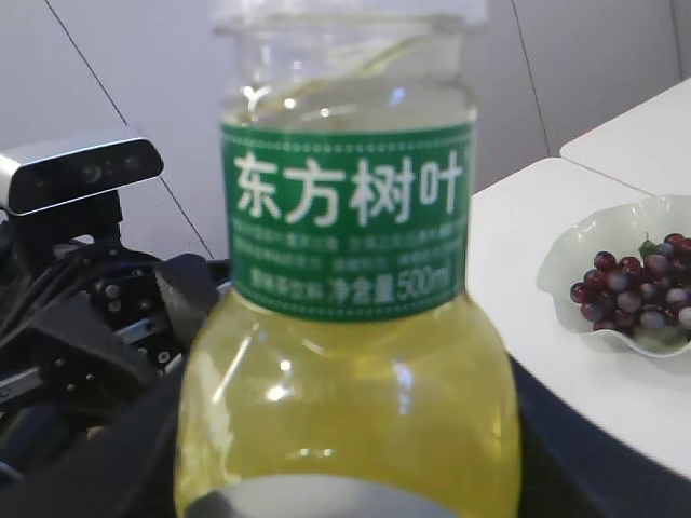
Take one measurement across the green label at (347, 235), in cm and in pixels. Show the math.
Physical size ≈ 2.6 cm
Endpoints: (347, 134), (348, 321)
Apparent size = sqrt((348 - 347)^2 + (321 - 134)^2) = 187 px
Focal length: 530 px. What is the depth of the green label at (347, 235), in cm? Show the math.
Distance = focal length * physical size / apparent size = 530 * 2.6 / 187 = 7.4 cm
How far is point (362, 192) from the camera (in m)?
0.07
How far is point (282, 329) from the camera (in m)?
0.08
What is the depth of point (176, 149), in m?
1.08
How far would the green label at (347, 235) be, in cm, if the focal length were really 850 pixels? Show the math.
Distance = focal length * physical size / apparent size = 850 * 2.6 / 187 = 11.8 cm
